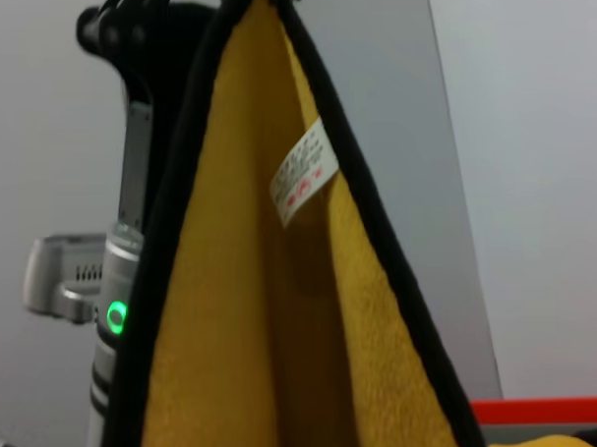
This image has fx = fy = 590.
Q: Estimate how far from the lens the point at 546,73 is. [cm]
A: 63.6 cm
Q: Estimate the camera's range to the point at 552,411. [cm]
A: 55.8 cm
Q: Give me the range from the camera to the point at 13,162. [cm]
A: 62.7 cm
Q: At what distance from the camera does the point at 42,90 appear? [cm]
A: 64.6 cm
